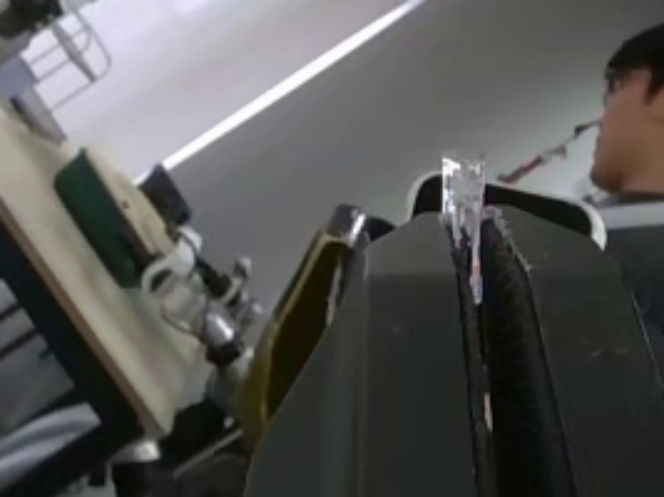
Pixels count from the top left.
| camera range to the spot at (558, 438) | 2.5 inches |
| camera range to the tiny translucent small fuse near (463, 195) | 4.0 inches |
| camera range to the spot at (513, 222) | 3.6 inches |
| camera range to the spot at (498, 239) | 3.6 inches |
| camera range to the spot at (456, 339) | 2.8 inches |
